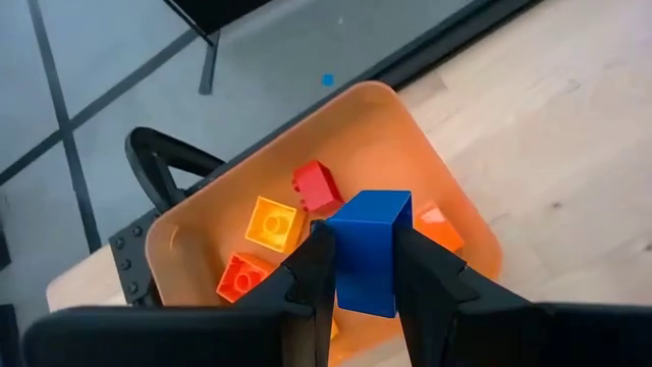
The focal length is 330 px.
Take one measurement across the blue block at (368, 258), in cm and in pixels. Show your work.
Real size ≈ 4.4 cm
Endpoints: (368, 190), (368, 313)
Apparent size = 313 - 190 = 123 px
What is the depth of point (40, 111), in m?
1.74
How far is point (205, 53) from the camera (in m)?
1.44
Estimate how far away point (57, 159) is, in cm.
163.4
